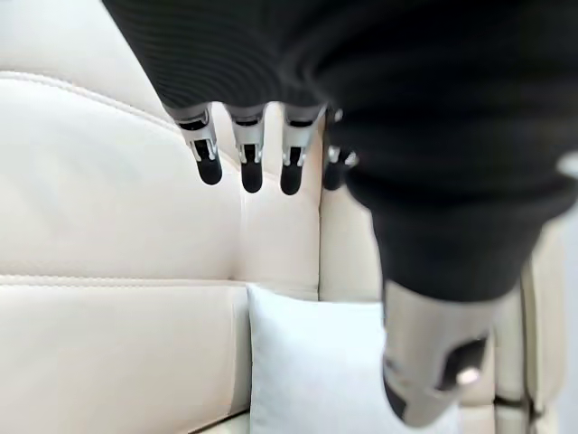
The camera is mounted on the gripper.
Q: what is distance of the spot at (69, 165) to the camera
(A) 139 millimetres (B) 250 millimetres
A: B
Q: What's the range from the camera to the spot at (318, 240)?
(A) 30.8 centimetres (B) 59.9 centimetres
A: B
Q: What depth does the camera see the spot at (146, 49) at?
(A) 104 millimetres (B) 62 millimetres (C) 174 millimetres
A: B
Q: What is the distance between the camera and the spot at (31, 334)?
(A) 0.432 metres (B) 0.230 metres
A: B
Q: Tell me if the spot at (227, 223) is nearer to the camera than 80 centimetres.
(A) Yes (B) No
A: A
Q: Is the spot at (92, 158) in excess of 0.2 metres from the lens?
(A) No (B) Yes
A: B
